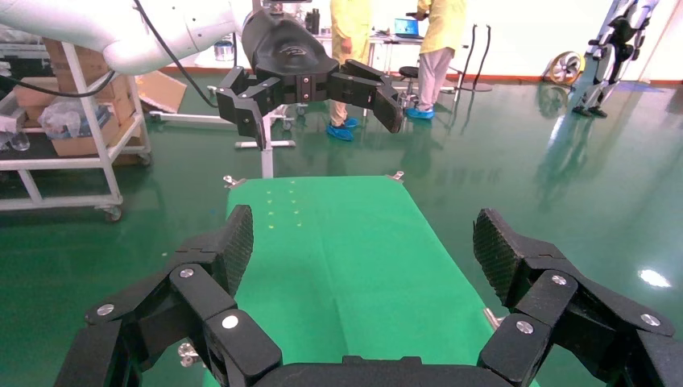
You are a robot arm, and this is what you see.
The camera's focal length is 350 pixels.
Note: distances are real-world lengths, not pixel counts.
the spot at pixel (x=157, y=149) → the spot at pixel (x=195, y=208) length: 0.89m
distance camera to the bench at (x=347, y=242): 0.93m
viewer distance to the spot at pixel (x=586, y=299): 0.10m
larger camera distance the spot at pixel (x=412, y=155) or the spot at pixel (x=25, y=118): The spot at pixel (x=412, y=155)
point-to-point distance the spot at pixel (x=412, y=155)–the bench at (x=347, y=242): 1.96m
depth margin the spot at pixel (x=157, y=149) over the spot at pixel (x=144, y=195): 0.50m
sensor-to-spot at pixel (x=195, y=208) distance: 1.92m
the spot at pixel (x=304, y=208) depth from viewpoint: 1.06m
